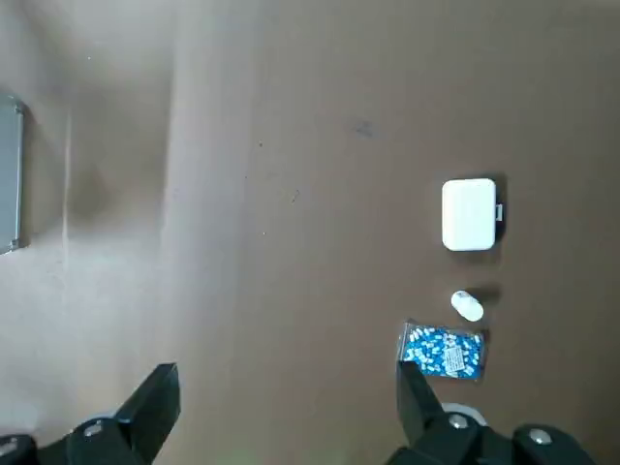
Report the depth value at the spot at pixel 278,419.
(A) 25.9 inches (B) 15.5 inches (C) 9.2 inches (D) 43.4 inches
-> (A)
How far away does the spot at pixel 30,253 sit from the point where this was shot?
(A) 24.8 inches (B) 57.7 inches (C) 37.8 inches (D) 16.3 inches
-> (A)
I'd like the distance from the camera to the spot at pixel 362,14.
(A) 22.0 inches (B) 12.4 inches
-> (A)
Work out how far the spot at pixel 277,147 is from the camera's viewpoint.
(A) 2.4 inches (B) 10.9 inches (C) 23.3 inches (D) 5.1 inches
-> (C)
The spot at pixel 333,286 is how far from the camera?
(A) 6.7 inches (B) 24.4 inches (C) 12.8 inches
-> (B)
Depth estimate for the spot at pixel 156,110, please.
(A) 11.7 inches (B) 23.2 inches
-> (B)
